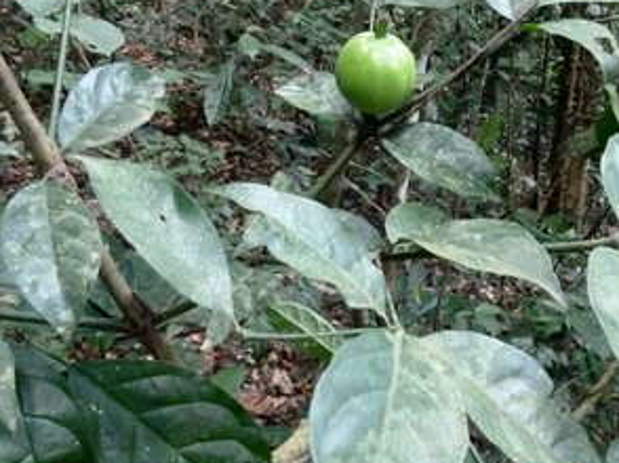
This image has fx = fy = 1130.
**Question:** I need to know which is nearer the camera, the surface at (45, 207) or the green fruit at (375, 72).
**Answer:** I'd say the surface at (45, 207).

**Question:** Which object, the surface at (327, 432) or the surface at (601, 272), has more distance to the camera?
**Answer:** The surface at (601, 272) is deeper.

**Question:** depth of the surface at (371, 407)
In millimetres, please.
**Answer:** The depth is 443 millimetres.

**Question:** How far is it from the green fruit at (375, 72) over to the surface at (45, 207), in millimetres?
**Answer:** Around 215 millimetres.

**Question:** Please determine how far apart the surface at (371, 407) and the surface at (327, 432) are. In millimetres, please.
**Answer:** Around 20 millimetres, point to point.

